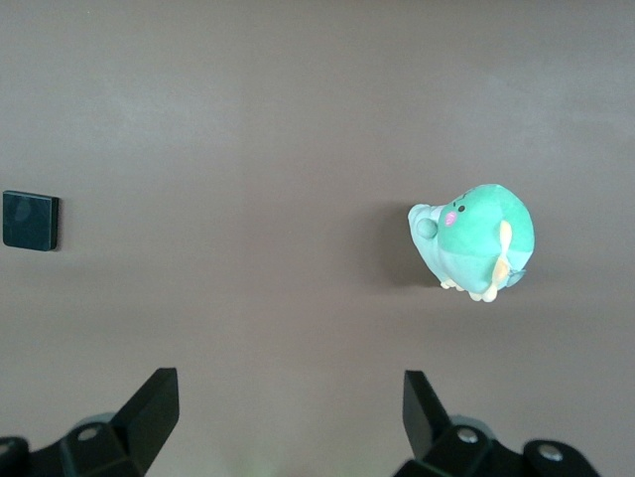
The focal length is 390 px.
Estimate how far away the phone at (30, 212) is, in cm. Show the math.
Real span ≈ 8.3 cm
Endpoints: (29, 248), (31, 193)
Span in pixels = sqrt((31 - 29)^2 + (248 - 193)^2) = 55 px
Distance = focal length * real span / span in pixels = 390 * 8.3 / 55 = 58.9 cm
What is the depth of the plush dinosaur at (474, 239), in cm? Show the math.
Real span ≈ 12.3 cm
Endpoints: (461, 195), (493, 299)
Span in pixels = sqrt((493 - 461)^2 + (299 - 195)^2) = 109 px
Distance = focal length * real span / span in pixels = 390 * 12.3 / 109 = 44.0 cm
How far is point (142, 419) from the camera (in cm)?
11.9
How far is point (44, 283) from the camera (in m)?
0.603
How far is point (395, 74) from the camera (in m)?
0.549
